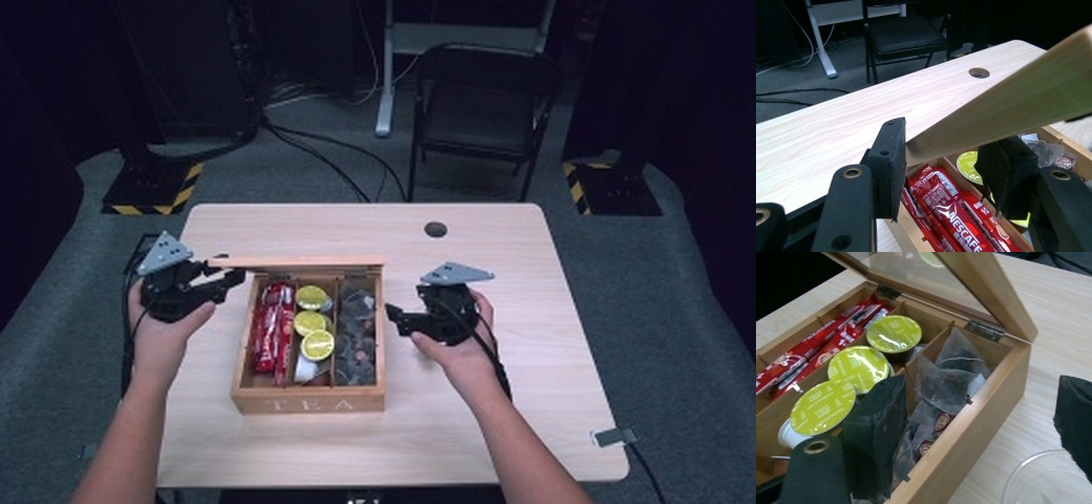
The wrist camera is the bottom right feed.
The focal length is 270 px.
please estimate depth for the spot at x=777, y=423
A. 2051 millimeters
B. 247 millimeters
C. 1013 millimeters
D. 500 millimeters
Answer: B. 247 millimeters
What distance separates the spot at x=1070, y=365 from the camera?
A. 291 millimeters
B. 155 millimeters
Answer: A. 291 millimeters
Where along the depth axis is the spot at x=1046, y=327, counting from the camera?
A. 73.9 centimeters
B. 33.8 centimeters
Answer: B. 33.8 centimeters
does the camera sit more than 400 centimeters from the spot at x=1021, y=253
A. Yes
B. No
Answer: B. No
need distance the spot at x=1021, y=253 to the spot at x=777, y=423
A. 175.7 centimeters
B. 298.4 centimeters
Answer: A. 175.7 centimeters
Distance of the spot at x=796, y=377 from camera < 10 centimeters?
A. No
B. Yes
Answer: A. No
